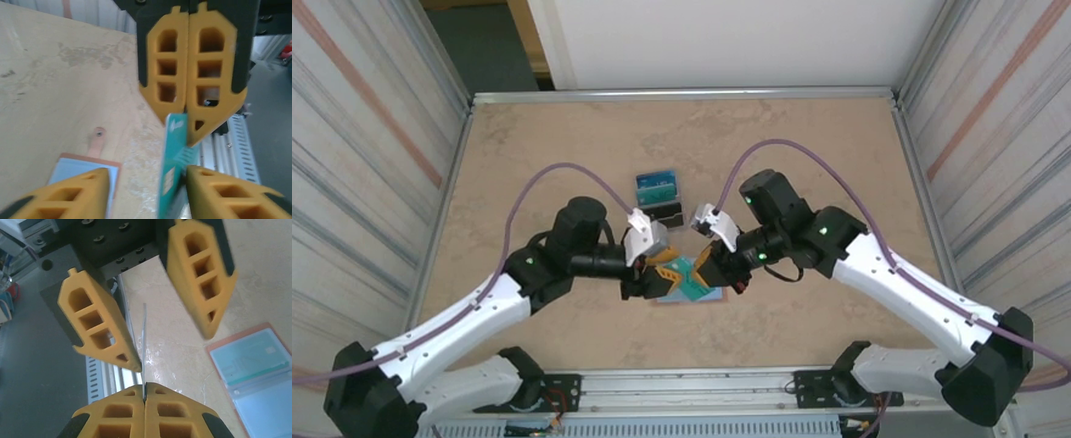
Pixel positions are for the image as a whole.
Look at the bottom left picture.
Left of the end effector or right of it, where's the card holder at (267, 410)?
Easy: right.

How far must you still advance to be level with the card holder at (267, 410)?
9.4 cm more.

